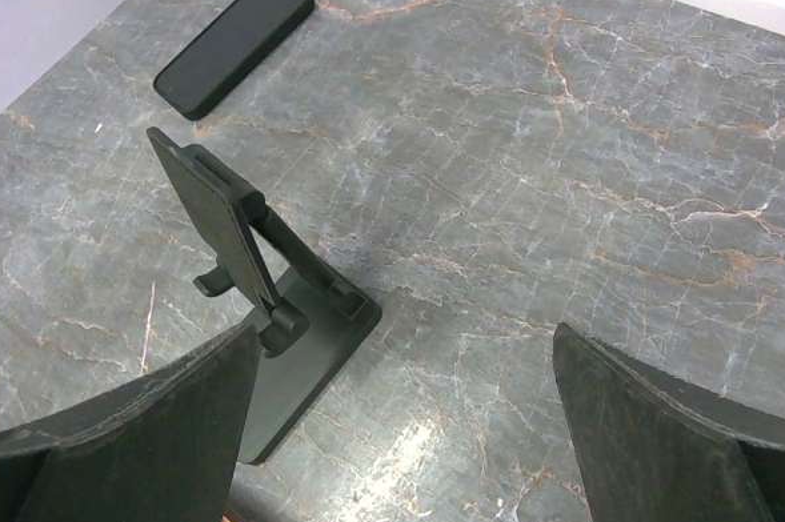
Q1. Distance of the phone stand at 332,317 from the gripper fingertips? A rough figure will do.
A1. The gap between the jaw tips and the phone stand at 332,317 is about 16 centimeters.

